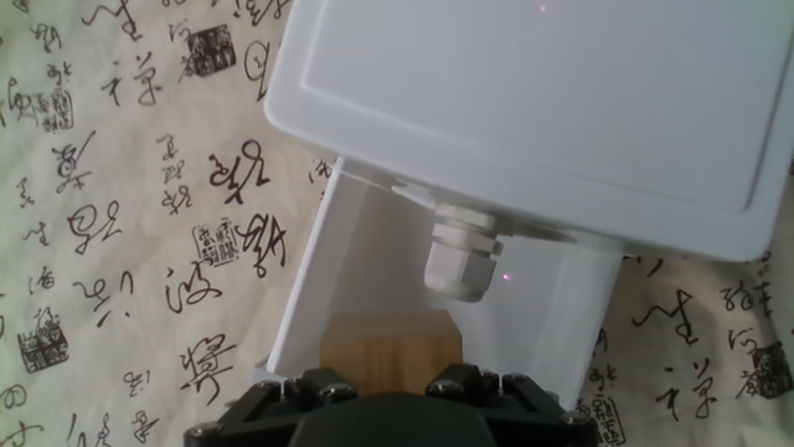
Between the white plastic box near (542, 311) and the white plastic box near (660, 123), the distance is 0.203 m.
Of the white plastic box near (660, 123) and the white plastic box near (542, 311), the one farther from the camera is the white plastic box near (542, 311).
